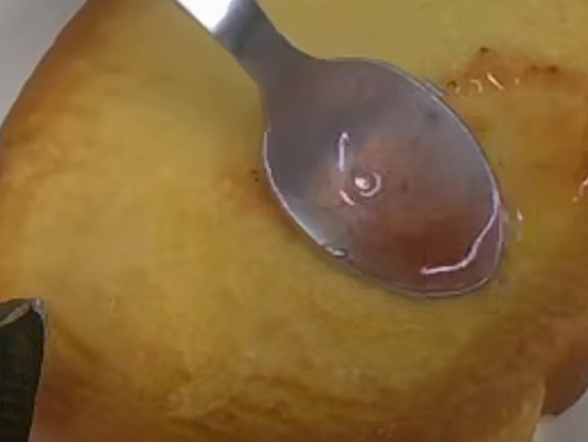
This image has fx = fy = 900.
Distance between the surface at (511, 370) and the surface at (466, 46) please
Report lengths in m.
0.058 metres

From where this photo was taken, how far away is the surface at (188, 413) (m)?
0.122 metres

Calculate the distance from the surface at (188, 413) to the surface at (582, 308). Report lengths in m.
0.056 metres

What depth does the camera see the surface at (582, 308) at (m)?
0.124 metres

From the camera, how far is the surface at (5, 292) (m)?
0.135 metres

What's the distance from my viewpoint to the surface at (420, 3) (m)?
0.158 metres

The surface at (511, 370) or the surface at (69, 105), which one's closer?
the surface at (511, 370)

